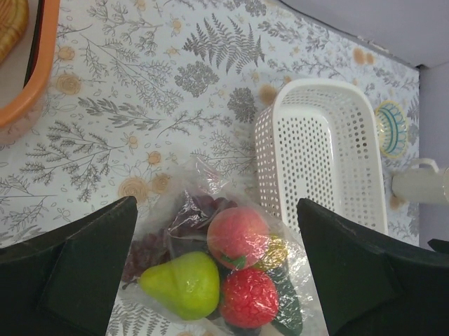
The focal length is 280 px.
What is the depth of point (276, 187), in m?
0.40
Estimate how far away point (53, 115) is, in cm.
33.5
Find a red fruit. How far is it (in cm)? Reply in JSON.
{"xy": [248, 302], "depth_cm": 30.0}
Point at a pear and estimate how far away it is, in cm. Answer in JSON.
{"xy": [184, 283], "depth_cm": 29.0}
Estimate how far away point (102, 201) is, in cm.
35.7
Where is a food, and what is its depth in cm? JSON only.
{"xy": [11, 17], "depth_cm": 27.6}
